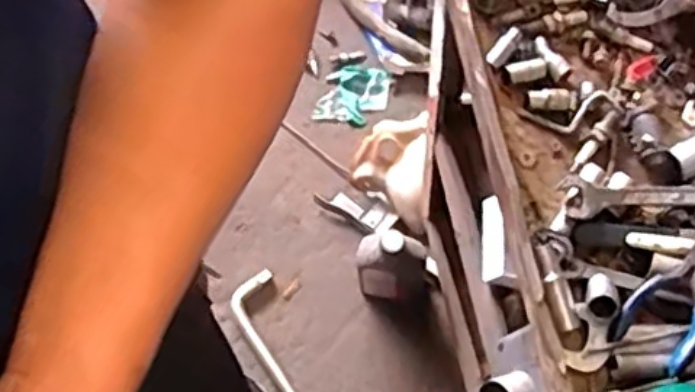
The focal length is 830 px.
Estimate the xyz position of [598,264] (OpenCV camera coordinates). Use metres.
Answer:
(0.227, 0.062, 0.731)

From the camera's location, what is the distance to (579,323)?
695mm

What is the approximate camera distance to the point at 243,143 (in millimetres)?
384

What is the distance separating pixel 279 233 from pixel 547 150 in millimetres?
809

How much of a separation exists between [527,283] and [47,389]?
0.44 m

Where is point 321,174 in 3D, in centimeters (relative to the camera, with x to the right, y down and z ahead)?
(-4.6, -3.7, 154.9)

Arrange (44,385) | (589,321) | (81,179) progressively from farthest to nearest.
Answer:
(589,321) > (81,179) > (44,385)

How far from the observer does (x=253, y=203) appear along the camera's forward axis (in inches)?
60.27

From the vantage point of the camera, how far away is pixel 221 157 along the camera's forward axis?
0.38m

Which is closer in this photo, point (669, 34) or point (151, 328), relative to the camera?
point (151, 328)

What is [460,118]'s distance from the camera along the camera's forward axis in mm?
1076

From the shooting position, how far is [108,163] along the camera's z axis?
391 mm

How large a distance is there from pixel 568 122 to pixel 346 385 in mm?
755

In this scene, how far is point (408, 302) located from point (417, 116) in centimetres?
33.5

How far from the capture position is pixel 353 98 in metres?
1.60

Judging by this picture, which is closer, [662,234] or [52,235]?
[52,235]

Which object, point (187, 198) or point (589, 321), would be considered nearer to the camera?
point (187, 198)

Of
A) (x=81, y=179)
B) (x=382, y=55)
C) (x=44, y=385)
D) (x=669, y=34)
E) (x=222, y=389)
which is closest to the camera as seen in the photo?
(x=44, y=385)

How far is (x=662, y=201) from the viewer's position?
2.377 feet

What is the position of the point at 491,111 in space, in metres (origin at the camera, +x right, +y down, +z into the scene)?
(0.128, -0.074, 0.734)

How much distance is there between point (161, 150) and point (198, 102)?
2.7 centimetres

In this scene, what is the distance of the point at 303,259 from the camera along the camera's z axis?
1.49 m

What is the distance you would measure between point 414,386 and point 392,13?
71.8 cm
